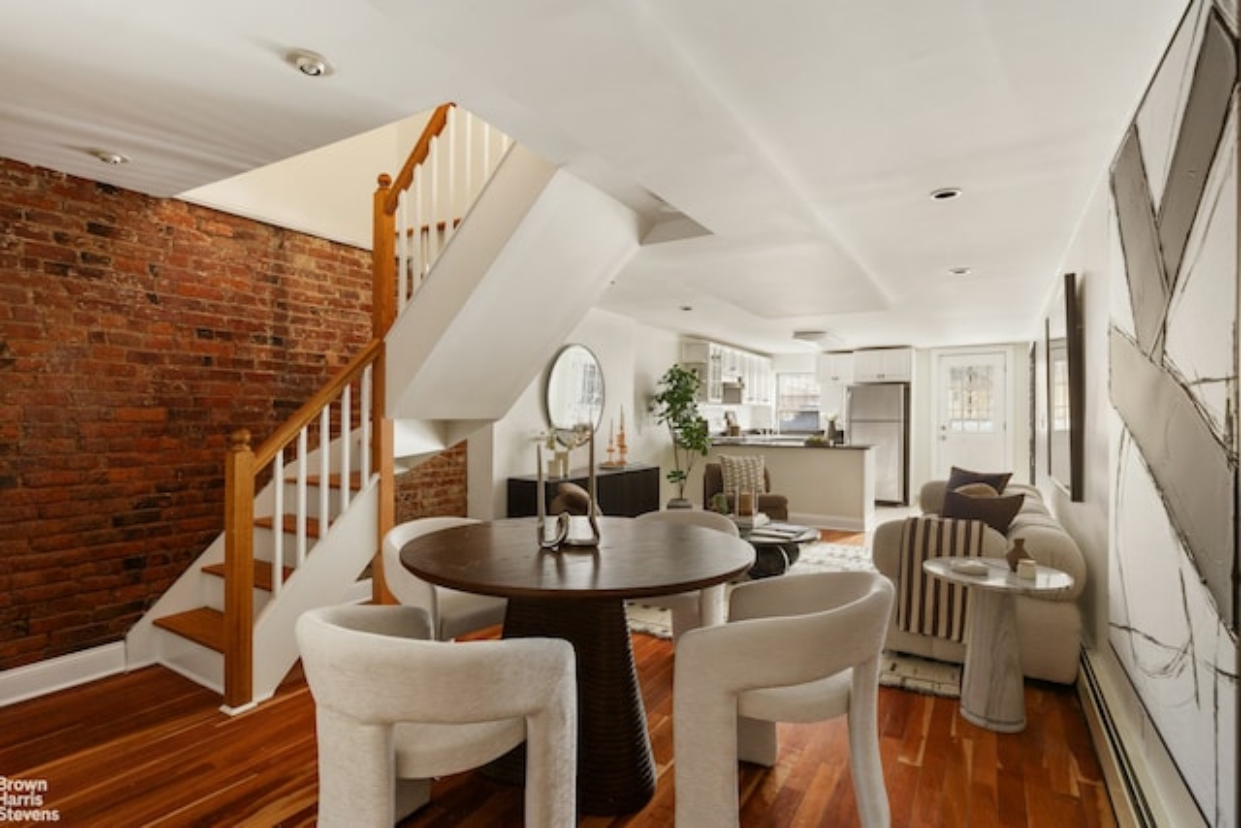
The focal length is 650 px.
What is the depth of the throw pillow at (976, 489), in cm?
415.2
